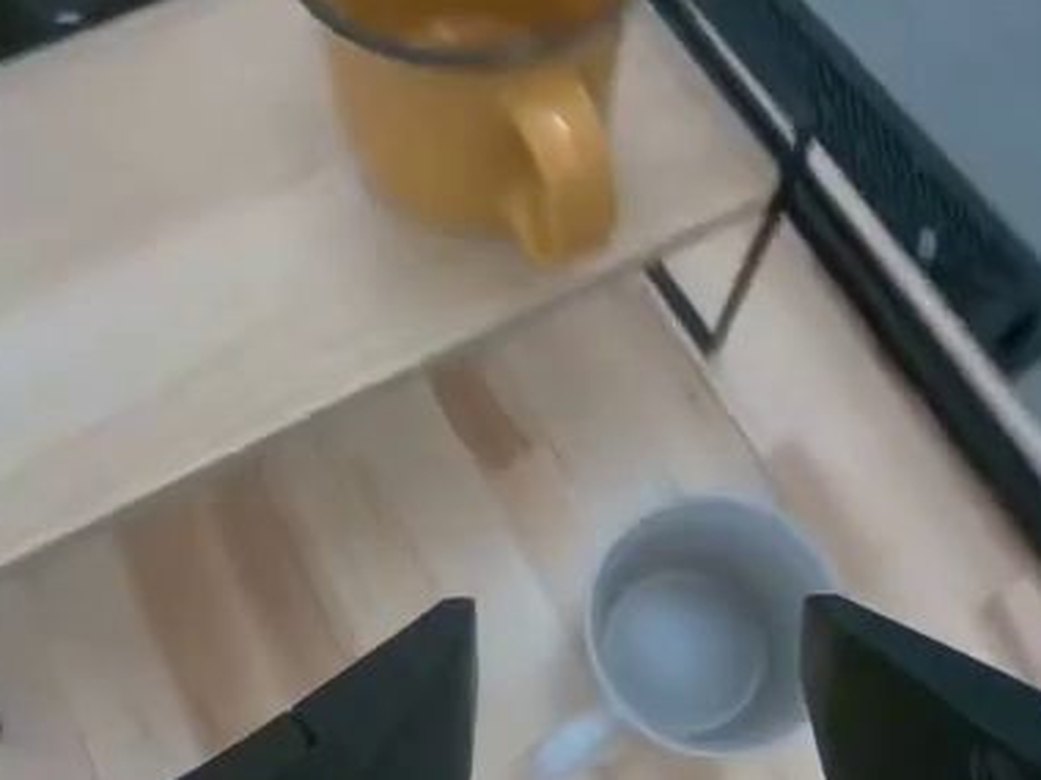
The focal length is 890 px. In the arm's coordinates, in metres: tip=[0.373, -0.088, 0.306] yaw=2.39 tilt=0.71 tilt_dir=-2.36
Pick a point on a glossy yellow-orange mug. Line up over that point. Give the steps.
Glossy yellow-orange mug: pixel (471, 56)
Spot straight below the gripper: (558, 741)
Gap right in the picture ≈ -0.030 m
Gap up in the picture ≈ 0.165 m
Picture right, in the arm's axes = (cos(yaw), sin(yaw)) = (cos(2.39), sin(2.39)) = (-0.731, 0.683)
Picture up, in the arm's axes = (-sin(yaw), cos(yaw)) = (-0.683, -0.731)
Move = gap right · picture right + gap up · picture up = -0.030 · (-0.731, 0.683) + 0.165 · (-0.683, -0.731) = (-0.091, -0.141) m
Goal = tip + move = (0.373, -0.088) + (-0.091, -0.141) = (0.282, -0.229) m
Distance to move = √((-0.091)² + (-0.141)²) = 0.168 m
Lined up already (within 0.02 m)? 0.168 ≥ 0.02, so no
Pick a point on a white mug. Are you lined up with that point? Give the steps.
White mug: pixel (707, 575)
Spot straight below the gripper: (558, 741)
Gap right in the picture ≈ 0.073 m
Gap up in the picture ≈ 0.080 m
Picture right, in the arm's axes = (cos(yaw), sin(yaw)) = (cos(2.39), sin(2.39)) = (-0.731, 0.683)
Picture up, in the arm's axes = (-sin(yaw), cos(yaw)) = (-0.683, -0.731)
Move = gap right · picture right + gap up · picture up = 0.073 · (-0.731, 0.683) + 0.080 · (-0.683, -0.731) = (-0.108, -0.009) m
Goal = tip + move = (0.373, -0.088) + (-0.108, -0.009) = (0.265, -0.097) m
Distance to move = √((-0.108)² + (-0.009)²) = 0.108 m
Lined up (within 0.02 m)? 0.108 ≥ 0.02, so no
